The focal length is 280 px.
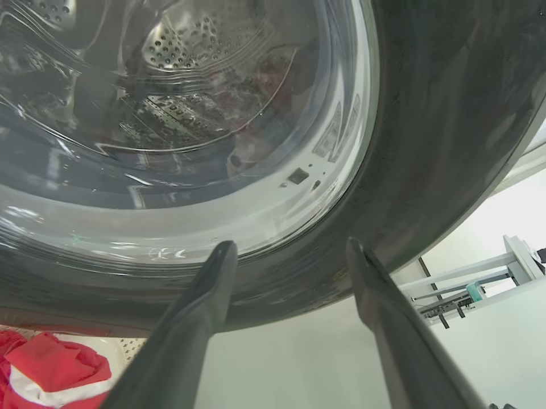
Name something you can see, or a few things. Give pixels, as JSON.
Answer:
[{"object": "perforated steel drum", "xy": [175, 51]}, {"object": "glass window", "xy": [135, 142]}]

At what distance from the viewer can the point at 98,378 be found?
36.9 cm

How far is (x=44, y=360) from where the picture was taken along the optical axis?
320 mm

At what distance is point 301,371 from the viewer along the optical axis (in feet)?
2.431

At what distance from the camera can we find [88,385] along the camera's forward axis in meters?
0.348

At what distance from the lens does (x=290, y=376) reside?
0.710m
